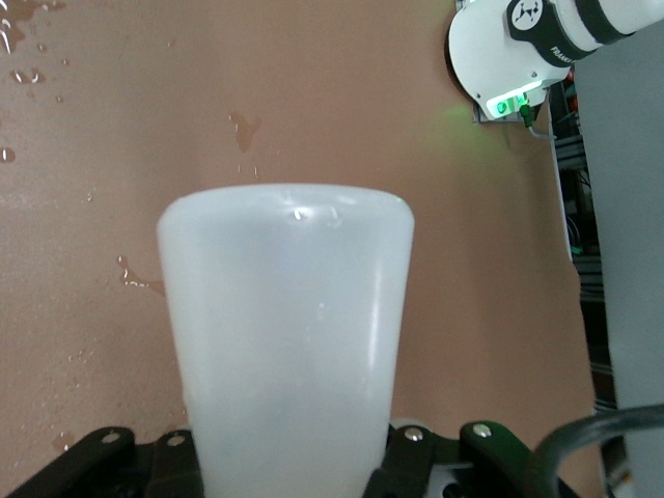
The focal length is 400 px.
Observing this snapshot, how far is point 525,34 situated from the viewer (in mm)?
476

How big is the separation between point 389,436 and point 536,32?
0.519 metres

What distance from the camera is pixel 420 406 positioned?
1.677 feet

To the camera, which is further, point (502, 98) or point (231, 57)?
point (502, 98)

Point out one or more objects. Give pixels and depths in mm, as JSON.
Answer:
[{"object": "bottle", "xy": [287, 341], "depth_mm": 106}]

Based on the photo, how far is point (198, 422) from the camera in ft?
0.356

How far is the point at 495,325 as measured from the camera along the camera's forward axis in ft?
1.964

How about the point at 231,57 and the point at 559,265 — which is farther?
the point at 559,265

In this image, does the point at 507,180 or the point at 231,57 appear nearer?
the point at 231,57

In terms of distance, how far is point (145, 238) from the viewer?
35.6cm

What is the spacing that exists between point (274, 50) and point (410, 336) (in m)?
0.372

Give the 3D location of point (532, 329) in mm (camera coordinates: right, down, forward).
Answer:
(321, 127, 645)

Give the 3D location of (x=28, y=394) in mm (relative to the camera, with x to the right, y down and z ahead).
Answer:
(-237, 112, 308)

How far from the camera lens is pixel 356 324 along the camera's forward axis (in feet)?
0.359

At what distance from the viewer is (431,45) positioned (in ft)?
1.820

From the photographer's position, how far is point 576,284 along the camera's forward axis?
720 millimetres

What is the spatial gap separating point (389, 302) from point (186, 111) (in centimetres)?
33.9
